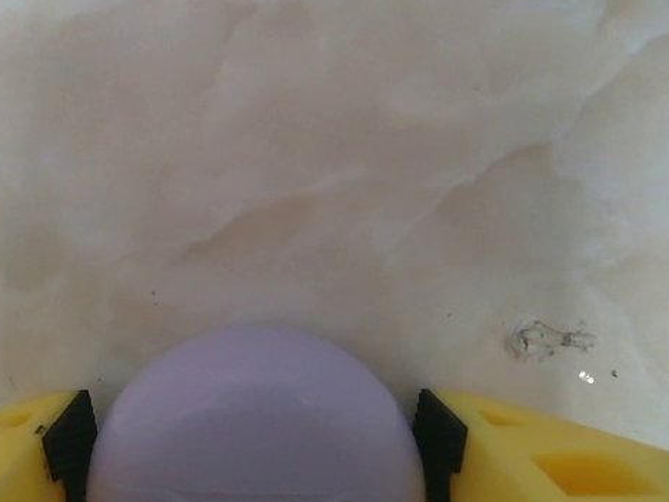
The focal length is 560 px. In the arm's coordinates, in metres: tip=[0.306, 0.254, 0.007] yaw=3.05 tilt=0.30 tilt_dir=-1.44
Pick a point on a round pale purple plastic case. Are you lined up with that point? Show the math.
Round pale purple plastic case: at (256, 435)
Spot straight below the gripper: (258, 418)
Offset right in the picture ≈ 0.000 m
Offset up in the picture ≈ 0.008 m, ignoring height (the point only appears below the landing spot because of the viewpoint)
Picture right, in the arm's axes = (cos(yaw), sin(yaw)) = (cos(3.05), sin(3.05)) = (-0.996, 0.091)
Picture up, in the arm's axes = (-sin(yaw), cos(yaw)) = (-0.091, -0.996)
Move = offset right × picture right + offset up × picture up = 0.000 × (-0.996, 0.091) + 0.008 × (-0.091, -0.996) = (-0.001, -0.008) m
Goal = tip + move = (0.306, 0.254) + (-0.001, -0.008) = (0.305, 0.246) m
Distance to move = √((-0.001)² + (-0.008)²) = 0.008 m
Lined up (within 0.02 m)? 0.008 < 0.02, so yes
